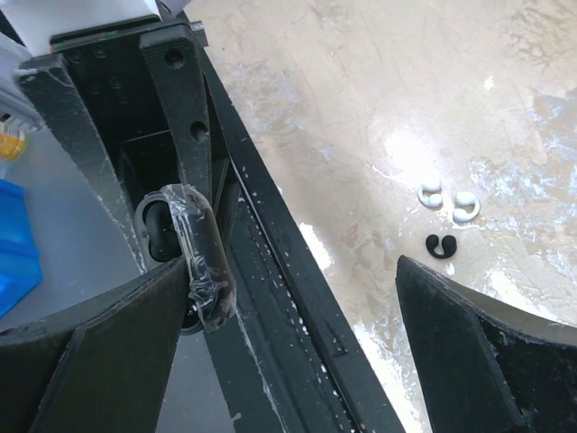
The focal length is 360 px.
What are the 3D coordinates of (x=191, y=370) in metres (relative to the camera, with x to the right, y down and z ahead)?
(-0.114, 0.163, 0.387)

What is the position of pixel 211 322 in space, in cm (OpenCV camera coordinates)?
(-3.4, 4.1, 14.5)

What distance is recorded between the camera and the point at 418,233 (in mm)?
341

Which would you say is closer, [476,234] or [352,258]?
[476,234]

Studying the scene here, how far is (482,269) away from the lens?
0.311 metres

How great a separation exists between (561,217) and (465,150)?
0.101 m

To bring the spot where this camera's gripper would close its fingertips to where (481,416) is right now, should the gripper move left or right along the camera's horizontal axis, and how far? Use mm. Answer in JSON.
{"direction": "right", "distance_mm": 45}

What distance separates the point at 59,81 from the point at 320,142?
11.76 inches

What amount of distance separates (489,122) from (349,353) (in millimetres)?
262

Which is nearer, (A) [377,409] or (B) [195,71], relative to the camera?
(B) [195,71]

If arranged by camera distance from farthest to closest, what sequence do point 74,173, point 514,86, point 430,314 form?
point 74,173
point 514,86
point 430,314

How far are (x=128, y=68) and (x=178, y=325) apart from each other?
0.116 m

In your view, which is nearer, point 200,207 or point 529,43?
point 200,207

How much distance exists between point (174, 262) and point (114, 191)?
55 millimetres

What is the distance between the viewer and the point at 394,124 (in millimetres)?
383

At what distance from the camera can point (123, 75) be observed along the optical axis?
0.529ft

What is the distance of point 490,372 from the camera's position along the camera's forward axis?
0.077 meters

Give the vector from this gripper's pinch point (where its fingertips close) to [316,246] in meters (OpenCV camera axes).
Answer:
(0.024, 0.008, 0.229)

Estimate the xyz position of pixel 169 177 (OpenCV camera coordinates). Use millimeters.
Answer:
(-73, -26, 203)

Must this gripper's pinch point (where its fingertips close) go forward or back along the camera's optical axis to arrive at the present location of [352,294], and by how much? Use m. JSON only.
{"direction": "forward", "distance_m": 0.200}

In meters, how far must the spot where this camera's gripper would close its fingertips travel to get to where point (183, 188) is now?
0.057

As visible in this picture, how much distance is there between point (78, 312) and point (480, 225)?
1.063 ft

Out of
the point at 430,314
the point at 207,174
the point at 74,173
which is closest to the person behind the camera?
the point at 430,314

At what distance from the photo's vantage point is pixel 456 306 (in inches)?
3.66

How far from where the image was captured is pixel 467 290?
10.4 cm

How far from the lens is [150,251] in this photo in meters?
0.159

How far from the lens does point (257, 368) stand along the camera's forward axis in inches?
14.09
